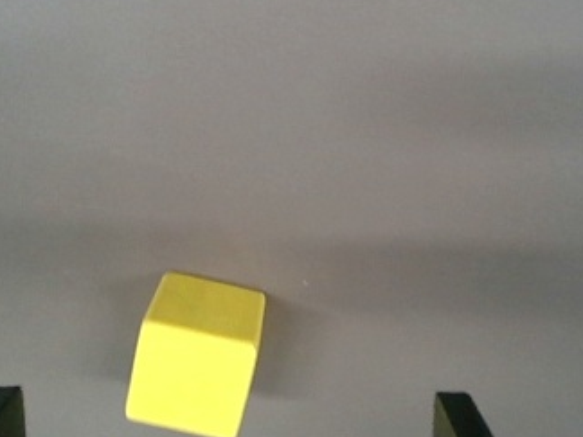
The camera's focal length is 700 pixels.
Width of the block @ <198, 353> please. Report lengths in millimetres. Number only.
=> 50
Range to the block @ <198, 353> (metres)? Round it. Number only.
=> 0.29
